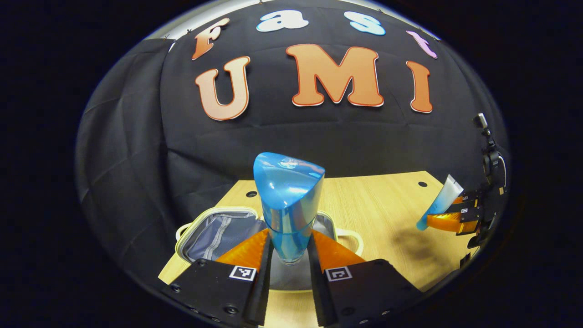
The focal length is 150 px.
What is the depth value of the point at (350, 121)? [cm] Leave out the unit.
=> 54.2
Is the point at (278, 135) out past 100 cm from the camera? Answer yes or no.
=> no
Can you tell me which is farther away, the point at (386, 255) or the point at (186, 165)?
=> point at (186, 165)
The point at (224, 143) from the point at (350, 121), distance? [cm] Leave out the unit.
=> 60.9
